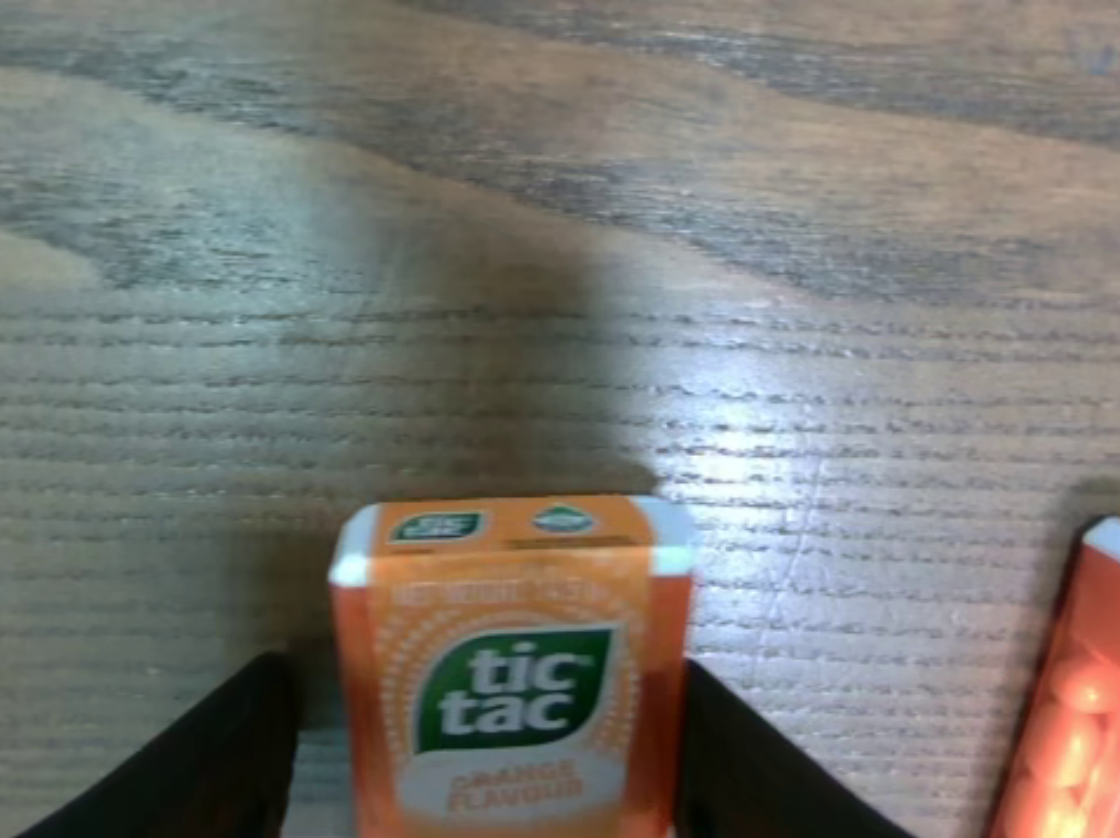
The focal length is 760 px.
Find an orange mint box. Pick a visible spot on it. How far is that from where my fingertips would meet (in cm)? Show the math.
Where the fingertips would meet: at (464, 706), depth ≈ 9.6 cm
Orange mint box: at (508, 597), depth ≈ 7.6 cm
Forward = object depth - fingertip depth = 7.6 - 9.6 = -2.0 cm
Right of the fingertips ≈ 0.4 cm
Down from the fingertips ≈ -1.8 cm
Straight-line distance = √(forward² + right² + down²) = √((-2.0)² + 0.4² + (-1.8)²) = 2.7 cm
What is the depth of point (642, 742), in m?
0.082
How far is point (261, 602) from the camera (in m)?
0.095
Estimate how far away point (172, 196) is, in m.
0.081
